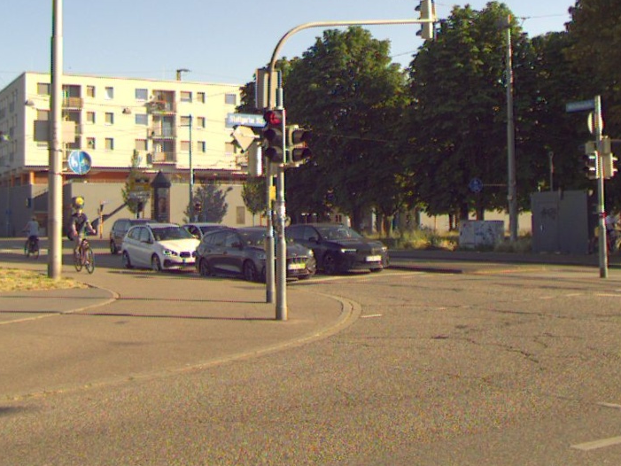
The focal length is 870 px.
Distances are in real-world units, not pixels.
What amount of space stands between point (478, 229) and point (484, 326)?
30.1 m

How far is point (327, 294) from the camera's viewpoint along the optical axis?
653 inches

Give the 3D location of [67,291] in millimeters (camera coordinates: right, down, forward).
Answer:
(-4540, 1047, 16114)

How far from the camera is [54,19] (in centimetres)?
2051

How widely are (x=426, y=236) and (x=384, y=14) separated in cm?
2578

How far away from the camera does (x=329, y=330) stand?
39.3 feet

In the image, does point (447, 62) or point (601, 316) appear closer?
point (601, 316)

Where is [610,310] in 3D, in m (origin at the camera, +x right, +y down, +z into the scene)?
(4.40, 1.08, 13.36)

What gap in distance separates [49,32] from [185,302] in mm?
9040

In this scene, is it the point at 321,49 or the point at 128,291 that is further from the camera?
the point at 321,49

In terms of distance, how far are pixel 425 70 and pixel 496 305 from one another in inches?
1482

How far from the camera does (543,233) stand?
3879 cm

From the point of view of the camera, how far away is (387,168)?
6713 centimetres

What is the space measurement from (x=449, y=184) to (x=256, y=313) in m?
41.2

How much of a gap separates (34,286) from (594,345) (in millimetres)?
11114

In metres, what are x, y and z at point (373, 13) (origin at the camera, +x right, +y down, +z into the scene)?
(1.27, -4.31, 17.79)

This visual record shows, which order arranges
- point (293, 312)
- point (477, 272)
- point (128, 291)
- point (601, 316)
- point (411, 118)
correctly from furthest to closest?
point (411, 118)
point (477, 272)
point (128, 291)
point (293, 312)
point (601, 316)

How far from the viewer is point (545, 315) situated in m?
12.8

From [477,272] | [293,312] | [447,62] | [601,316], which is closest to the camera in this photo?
[601,316]

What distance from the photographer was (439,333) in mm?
11482

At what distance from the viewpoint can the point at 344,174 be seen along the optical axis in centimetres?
5715

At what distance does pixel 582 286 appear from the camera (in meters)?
17.2
